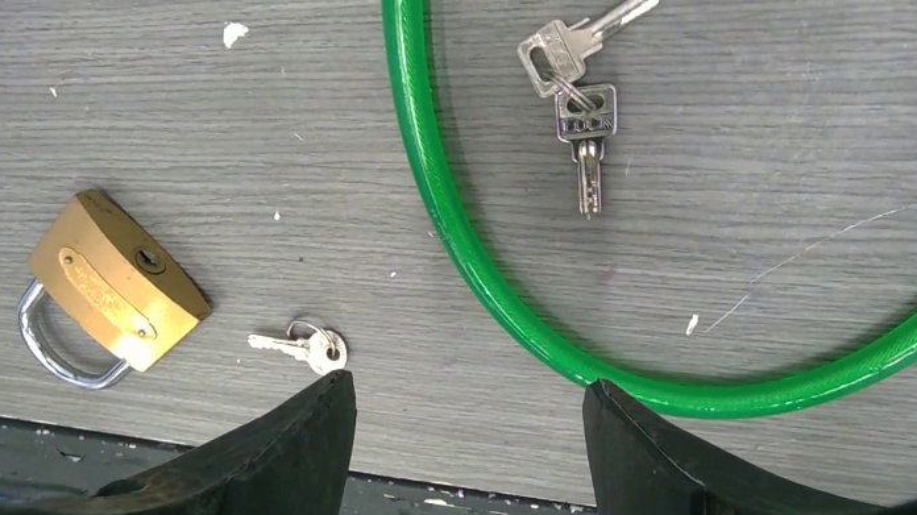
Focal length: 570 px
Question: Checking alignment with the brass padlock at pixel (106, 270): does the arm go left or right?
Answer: left

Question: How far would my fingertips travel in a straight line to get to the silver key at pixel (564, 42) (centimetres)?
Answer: 10.1 cm

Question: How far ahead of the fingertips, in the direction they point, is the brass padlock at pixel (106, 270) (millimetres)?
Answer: 75 mm

